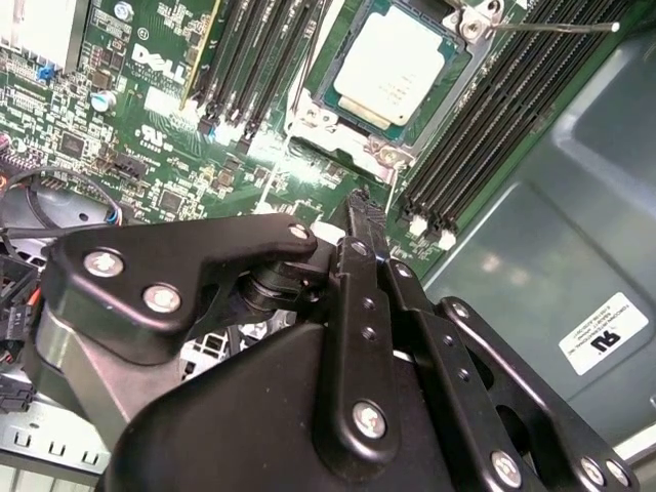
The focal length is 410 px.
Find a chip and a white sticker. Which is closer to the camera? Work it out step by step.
Chip: pixel (72, 146), depth ≈ 22.0 cm
White sticker: pixel (618, 320), depth ≈ 14.0 cm
Depths: 14.0 < 22.0
Closer to the camera: white sticker
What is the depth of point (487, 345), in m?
0.11
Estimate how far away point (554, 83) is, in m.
0.20
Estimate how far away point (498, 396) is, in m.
0.10
